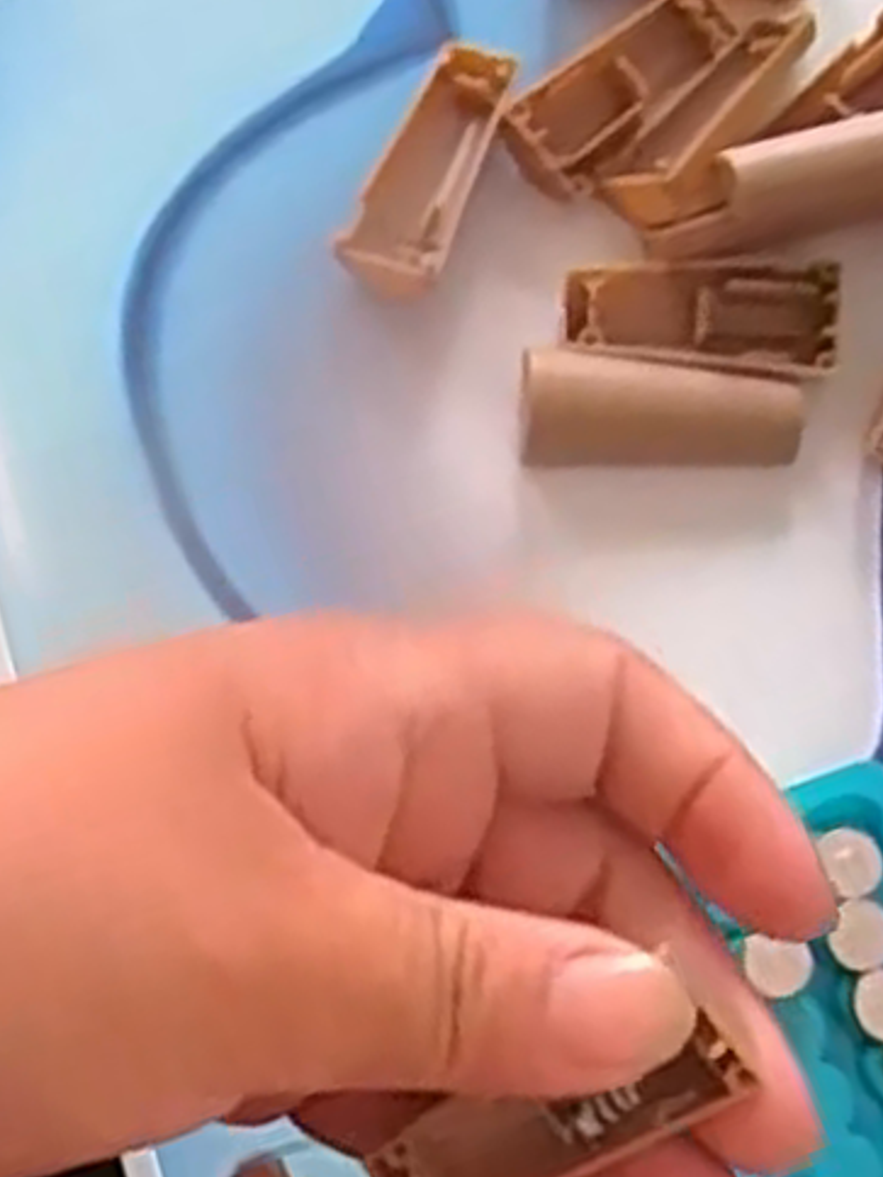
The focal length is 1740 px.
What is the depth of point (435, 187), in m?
0.320
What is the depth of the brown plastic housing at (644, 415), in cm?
31.3
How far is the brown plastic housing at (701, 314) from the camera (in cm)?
31.7
